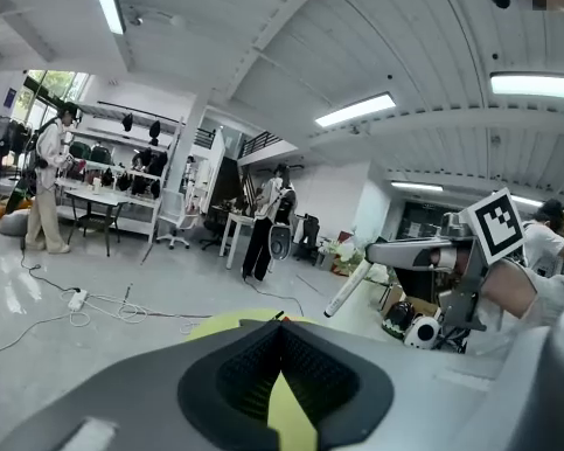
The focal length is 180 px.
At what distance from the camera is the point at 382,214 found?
4492 millimetres

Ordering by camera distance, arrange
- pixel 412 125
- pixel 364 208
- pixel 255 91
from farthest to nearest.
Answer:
pixel 364 208 → pixel 255 91 → pixel 412 125

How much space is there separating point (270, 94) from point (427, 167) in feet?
11.272

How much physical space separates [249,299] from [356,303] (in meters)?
1.696

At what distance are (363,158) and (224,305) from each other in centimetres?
414.3

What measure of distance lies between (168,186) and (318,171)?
3898mm

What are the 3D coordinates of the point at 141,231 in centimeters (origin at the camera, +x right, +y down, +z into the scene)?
(-212.3, 6.6, 224.4)

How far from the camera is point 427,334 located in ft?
4.274

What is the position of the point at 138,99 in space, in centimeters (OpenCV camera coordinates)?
(-548.6, -501.1, 490.4)

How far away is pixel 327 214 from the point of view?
454.0cm

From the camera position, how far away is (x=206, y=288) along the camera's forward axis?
171.4 cm

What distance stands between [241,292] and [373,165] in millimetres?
3973

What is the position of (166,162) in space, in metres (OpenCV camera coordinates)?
(-1.644, -0.922, 2.198)

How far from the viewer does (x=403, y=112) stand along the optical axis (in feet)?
6.498

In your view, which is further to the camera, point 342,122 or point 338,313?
point 342,122

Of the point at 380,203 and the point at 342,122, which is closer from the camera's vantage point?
the point at 342,122

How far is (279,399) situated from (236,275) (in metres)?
2.164

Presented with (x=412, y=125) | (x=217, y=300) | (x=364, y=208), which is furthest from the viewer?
(x=364, y=208)

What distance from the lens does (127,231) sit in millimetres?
2345

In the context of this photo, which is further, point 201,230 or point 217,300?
point 201,230

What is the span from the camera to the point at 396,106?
1936 mm

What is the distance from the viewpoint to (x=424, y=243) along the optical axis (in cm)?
16.9

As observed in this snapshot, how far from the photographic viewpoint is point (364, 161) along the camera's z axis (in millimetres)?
3908
